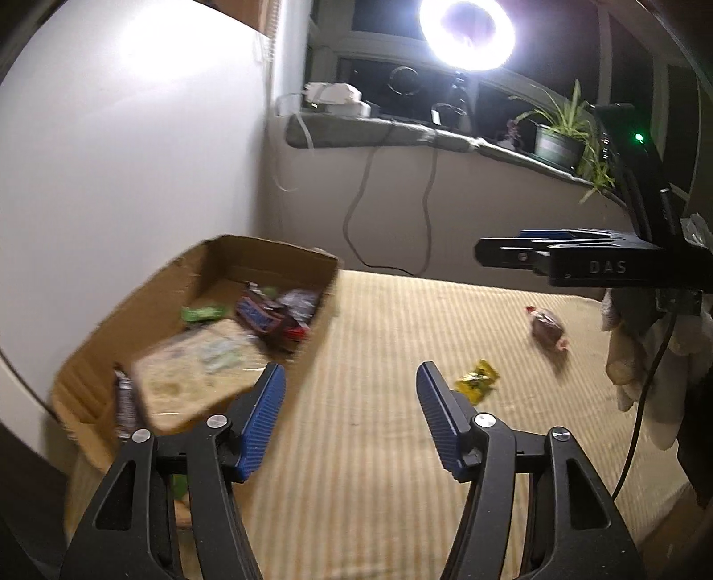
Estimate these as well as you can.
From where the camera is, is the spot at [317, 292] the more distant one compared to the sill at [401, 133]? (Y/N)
N
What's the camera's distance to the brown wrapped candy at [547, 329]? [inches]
Roughly 10.6 inches.
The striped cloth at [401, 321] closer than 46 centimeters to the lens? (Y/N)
Y
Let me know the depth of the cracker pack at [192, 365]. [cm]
17.8 centimeters.
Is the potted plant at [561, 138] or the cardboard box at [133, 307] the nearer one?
the cardboard box
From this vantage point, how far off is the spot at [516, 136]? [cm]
96.1 centimeters, roughly.
